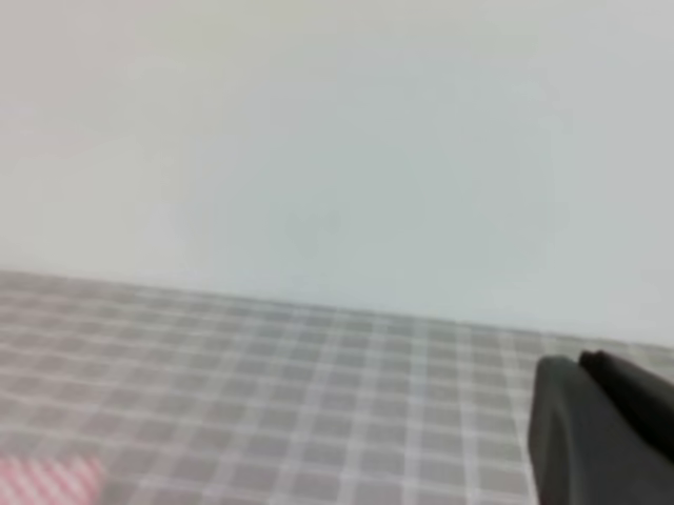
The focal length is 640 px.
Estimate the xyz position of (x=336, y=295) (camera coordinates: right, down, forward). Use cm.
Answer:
(1.2, 2.6, 68.7)

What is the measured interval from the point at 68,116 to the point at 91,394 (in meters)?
0.292

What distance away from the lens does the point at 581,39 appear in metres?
0.550

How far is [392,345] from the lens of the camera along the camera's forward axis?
631 millimetres

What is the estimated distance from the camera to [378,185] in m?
0.629

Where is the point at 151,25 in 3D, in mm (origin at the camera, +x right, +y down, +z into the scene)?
(-160, -227, 596)

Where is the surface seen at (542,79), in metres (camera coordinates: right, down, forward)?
(0.191, -0.169, 0.567)

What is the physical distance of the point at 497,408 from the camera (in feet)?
1.806

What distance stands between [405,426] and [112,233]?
1.253ft

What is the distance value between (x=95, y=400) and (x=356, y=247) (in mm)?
290

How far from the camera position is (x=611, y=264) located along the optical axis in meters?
0.635

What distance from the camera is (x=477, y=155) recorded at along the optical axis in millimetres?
602

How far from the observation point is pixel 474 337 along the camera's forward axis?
2.172 feet

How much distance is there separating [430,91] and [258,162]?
17.9 cm

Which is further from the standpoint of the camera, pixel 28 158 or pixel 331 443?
pixel 28 158

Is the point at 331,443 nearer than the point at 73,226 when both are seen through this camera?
Yes

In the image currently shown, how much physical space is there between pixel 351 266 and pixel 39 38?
374 millimetres

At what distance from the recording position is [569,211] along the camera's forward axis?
0.616m

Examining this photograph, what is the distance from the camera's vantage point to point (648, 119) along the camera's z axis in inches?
22.50

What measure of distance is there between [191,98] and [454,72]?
24.9 cm
